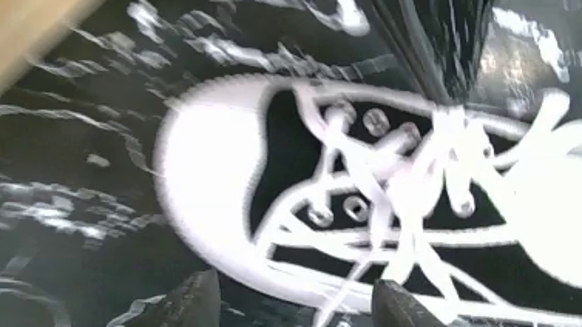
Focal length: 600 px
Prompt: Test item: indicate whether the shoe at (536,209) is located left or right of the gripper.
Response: Looks like right.

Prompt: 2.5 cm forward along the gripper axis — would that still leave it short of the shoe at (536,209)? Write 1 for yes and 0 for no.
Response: 1

